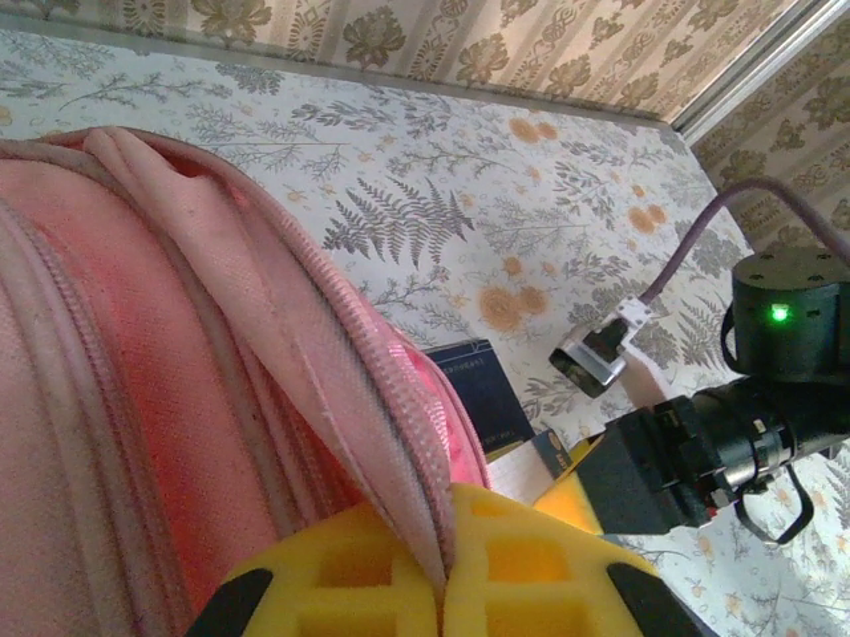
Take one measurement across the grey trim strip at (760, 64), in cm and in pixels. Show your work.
Actual size ≈ 5.2 cm
Opposite edges: (748, 50), (771, 77)
Size in the image = sqrt((771 - 748)^2 + (77 - 50)^2) = 35 px
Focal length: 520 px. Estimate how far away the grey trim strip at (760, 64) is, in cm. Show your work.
Depth = focal length * actual size / size in the image = 520 * 5.2 / 35 = 77.3 cm
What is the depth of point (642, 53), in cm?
68.0
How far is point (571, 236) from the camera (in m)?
0.559
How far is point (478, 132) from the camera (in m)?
0.576
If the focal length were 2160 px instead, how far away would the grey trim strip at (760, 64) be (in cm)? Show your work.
Depth = focal length * actual size / size in the image = 2160 * 5.2 / 35 = 320.9 cm
